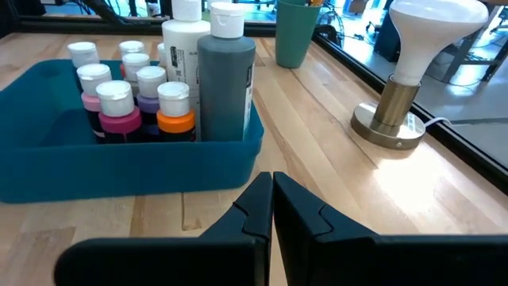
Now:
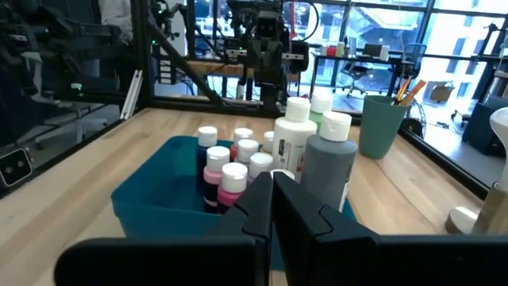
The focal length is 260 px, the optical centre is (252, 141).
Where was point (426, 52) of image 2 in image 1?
out of view
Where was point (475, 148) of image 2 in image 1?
[383, 56]
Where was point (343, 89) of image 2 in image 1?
[267, 5]
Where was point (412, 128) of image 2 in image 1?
[328, 35]
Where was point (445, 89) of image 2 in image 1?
[362, 1]
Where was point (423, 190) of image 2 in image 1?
[334, 93]
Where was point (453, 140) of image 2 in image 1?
[366, 50]
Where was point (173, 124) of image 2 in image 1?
[55, 51]
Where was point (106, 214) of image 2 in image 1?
out of view
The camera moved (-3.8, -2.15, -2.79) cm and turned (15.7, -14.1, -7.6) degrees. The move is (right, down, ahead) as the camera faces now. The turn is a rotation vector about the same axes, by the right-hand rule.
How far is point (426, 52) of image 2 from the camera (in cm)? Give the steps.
Match in image 1: out of view, so can't triangulate
Depth: about 447.1 cm
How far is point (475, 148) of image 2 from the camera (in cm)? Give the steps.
Match in image 1: (383, 56)
Lens distortion: small
Corrected for the turn = (383, 56) rotated by (-15.7, 14.1, 7.6) degrees = (475, 147)
Shift in y = 147 - 148 = -1 px, too small to triangulate
Depth: about 318.6 cm
